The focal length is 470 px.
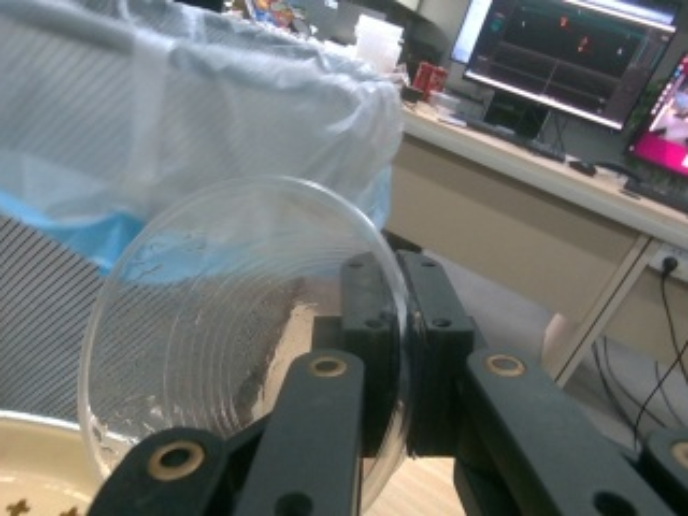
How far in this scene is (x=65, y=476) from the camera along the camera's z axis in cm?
18.0

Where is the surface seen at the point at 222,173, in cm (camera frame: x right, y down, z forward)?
(-4.5, -3.1, 17.2)

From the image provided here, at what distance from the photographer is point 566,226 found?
1.40m

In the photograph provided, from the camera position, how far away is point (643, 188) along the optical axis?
4.982 ft

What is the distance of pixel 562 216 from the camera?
1.39 metres

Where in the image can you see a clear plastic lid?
(241,334)

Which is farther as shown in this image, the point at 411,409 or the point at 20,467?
the point at 20,467

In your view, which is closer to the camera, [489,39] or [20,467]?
[20,467]

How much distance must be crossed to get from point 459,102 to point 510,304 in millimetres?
998

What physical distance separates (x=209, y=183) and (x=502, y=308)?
212.6cm

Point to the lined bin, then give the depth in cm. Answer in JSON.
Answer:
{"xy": [158, 140], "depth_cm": 15.9}

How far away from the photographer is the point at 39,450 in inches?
7.01

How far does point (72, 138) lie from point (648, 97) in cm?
184.8

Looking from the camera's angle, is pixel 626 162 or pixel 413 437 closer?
pixel 413 437

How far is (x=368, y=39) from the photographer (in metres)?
1.82

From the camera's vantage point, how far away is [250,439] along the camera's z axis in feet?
0.21

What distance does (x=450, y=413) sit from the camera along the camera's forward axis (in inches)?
3.10

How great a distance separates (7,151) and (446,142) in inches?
55.23

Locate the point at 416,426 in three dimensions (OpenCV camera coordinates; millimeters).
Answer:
(12, 29, 80)
